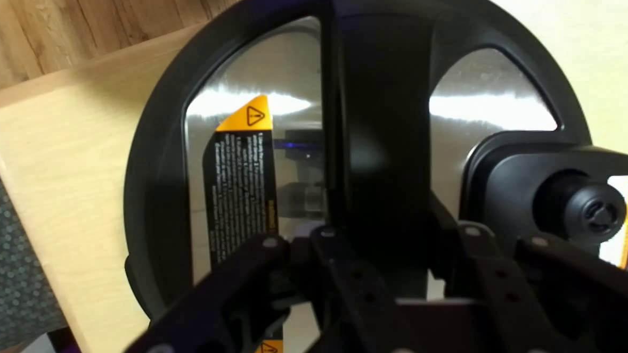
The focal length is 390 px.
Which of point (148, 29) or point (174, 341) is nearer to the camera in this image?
point (174, 341)

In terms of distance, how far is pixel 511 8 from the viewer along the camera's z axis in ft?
1.572

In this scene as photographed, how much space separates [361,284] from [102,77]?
20.07 inches

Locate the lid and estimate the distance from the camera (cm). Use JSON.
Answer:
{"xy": [382, 147], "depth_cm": 13.7}

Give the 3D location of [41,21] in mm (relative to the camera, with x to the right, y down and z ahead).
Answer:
(-822, -470, 1177)

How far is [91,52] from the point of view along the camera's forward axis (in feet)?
3.943

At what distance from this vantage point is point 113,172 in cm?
51.6

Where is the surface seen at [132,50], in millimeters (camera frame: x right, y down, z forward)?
(-228, -158, 491)

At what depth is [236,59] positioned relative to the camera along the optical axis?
17.3 centimetres

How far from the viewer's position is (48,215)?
1.727 feet

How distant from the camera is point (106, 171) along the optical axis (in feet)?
1.690

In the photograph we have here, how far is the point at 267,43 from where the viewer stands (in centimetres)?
17.2

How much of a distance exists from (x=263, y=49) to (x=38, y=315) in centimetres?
98.7

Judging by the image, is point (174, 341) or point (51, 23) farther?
point (51, 23)

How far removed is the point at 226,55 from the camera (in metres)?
0.173

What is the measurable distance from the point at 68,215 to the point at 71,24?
36.38 inches

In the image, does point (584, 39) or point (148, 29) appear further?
point (148, 29)

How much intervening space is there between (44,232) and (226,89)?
0.499 m
